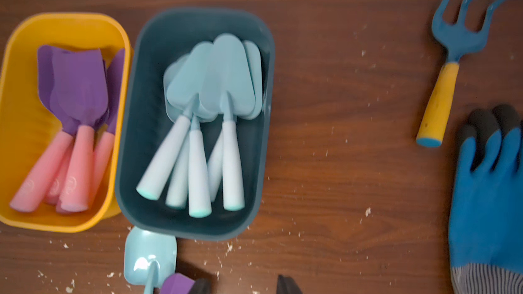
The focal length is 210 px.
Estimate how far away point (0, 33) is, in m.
0.36
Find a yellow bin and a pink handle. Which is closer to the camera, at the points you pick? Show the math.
Yellow bin: pixel (26, 127), depth ~ 28.6 cm
Pink handle: pixel (28, 197), depth ~ 25.4 cm
Depths: 25.4 < 28.6
Answer: pink handle
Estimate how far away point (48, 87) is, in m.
0.29
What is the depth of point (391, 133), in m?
0.29
